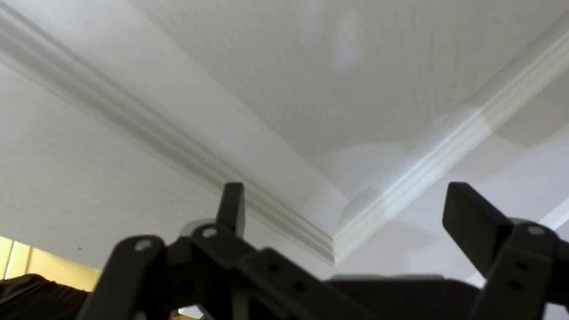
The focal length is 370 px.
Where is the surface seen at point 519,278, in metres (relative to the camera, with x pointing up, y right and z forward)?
(-0.028, 0.055, 0.089)

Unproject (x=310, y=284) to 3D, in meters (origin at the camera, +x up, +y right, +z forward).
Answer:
(-0.028, 0.006, 0.085)

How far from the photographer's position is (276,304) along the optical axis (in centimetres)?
8.3

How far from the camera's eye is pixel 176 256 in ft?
0.361

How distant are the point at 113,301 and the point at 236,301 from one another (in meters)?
0.030

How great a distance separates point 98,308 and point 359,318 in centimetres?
5.7

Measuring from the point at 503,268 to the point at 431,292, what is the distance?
18 millimetres

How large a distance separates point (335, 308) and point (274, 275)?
0.058ft

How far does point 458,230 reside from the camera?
15.3cm

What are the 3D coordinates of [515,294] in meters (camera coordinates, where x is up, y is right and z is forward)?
(-0.030, 0.051, 0.083)

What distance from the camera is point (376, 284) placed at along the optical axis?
94 mm

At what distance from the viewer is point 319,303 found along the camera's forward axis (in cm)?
7.8

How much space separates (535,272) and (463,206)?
58mm

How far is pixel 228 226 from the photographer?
0.126m

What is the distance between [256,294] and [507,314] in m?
0.053

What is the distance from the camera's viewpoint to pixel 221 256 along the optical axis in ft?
0.334

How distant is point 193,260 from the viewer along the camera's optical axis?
111mm

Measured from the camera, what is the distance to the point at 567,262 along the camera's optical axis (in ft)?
0.370
